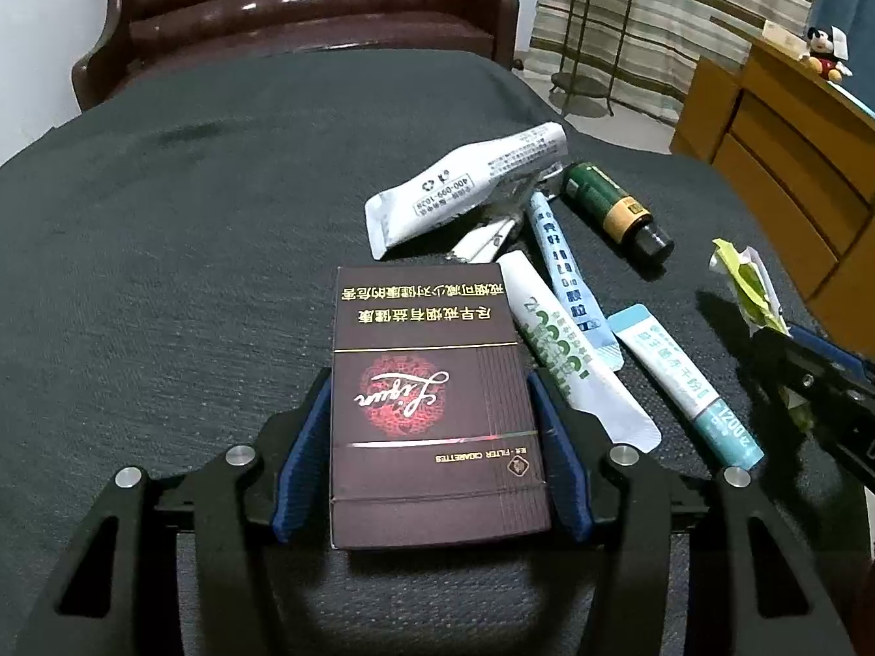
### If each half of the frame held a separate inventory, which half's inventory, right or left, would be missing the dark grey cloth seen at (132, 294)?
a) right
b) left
a

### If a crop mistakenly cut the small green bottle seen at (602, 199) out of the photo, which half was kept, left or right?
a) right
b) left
b

